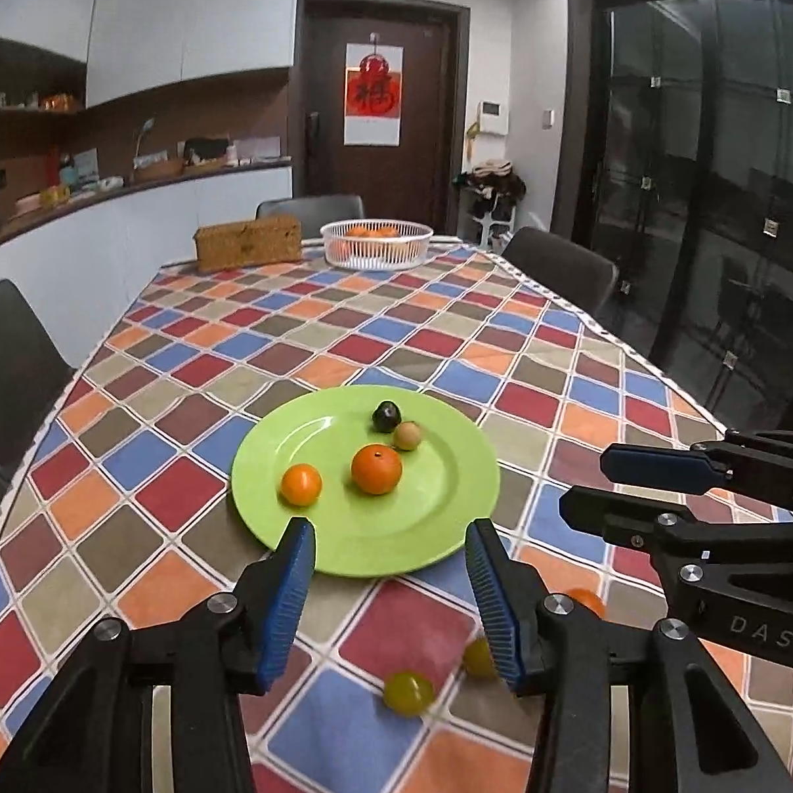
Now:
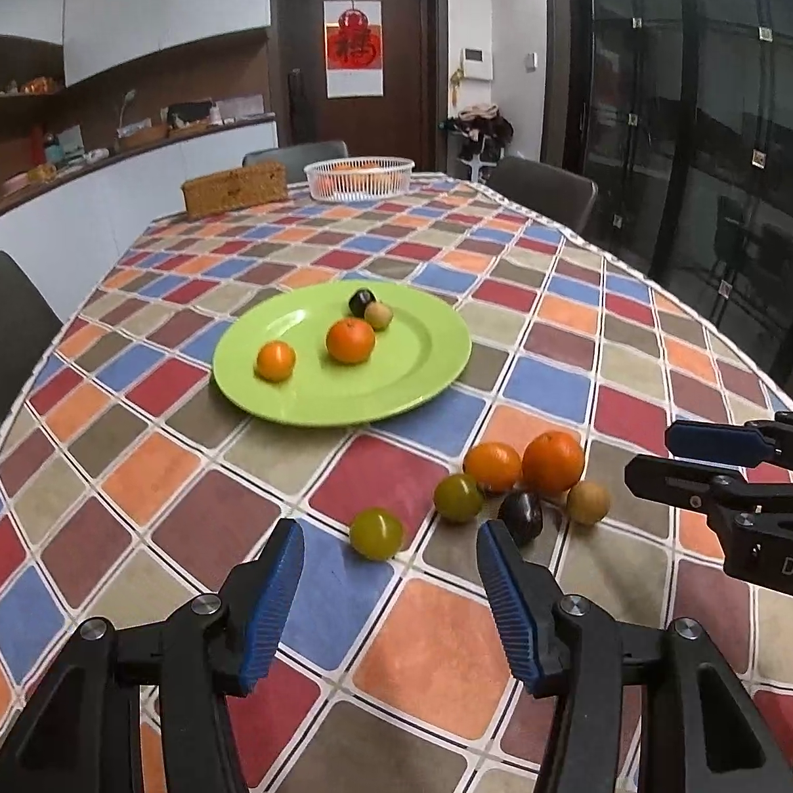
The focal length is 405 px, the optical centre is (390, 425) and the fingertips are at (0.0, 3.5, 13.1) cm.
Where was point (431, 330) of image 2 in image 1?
[458, 457]
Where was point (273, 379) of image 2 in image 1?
[297, 505]
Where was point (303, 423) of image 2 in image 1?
[331, 571]
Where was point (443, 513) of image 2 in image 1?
[469, 669]
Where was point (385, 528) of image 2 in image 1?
[419, 692]
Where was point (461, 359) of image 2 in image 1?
[490, 499]
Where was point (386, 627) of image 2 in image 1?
[415, 773]
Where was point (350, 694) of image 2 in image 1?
out of view
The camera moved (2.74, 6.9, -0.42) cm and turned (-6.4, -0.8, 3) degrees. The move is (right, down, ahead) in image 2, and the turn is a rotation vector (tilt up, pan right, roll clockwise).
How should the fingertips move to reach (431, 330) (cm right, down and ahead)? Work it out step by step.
In image 1: (458, 457)
Lens distortion: small
With the camera's turn undone = (458, 457) rotated by (6.4, 0.8, -3) degrees = (464, 408)
Disparity in y = 408 - 330 = 78 px
Pixels from centre = 408 - 425 = -17 px
Depth = (focal length * move down - pixels from centre * move ahead) / disparity = (405 * 6.9 - (-17) * (-0.42)) / 78 = (2794.5 - 7.14) / 78 = 2787.36 / 78 = 35.7 cm
Right of the camera ≈ 3.7 cm
Down from the camera ≈ -8.6 cm
From the fingertips = (right, down, depth) - fingertips = (3.7, -8.6, 35.7) - (0.0, 3.5, 13.1) = (3.7, -12.1, 22.6) cm
Is that point where the fingertips would close? no
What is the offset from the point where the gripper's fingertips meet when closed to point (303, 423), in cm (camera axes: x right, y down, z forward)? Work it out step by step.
In image 1: (331, 571)
Lens distortion: too large to triangulate
Estimated depth ≈ 25.9 cm
Right of the camera = (x - centre x) * depth / focal length = (303 - 390) * 25.9 / 405 = -5.6 cm
Down from the camera = (y - centre y) * depth / focal length = (423 - 425) * 25.9 / 405 = -0.1 cm
From the fingertips = (right, down, depth) - fingertips = (-5.6, -0.1, 25.9) - (0.0, 3.5, 13.1) = (-5.6, -3.6, 12.8) cm
Is that point where the fingertips would close? no
